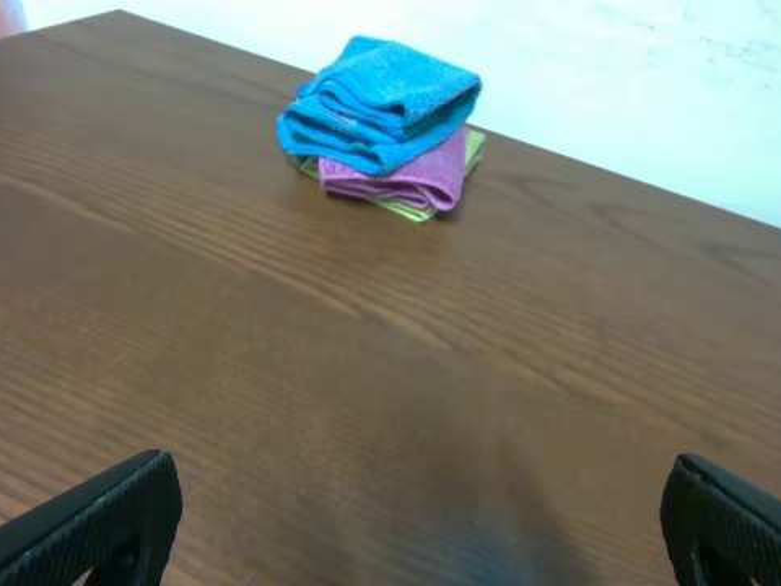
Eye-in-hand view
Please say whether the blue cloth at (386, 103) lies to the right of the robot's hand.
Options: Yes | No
No
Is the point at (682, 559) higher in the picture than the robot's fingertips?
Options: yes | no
no
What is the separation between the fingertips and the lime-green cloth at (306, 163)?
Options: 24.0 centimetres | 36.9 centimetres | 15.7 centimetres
36.9 centimetres
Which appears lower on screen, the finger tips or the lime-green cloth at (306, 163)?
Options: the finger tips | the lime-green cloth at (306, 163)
the finger tips
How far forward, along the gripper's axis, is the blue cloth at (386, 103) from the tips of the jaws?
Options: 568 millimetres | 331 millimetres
331 millimetres
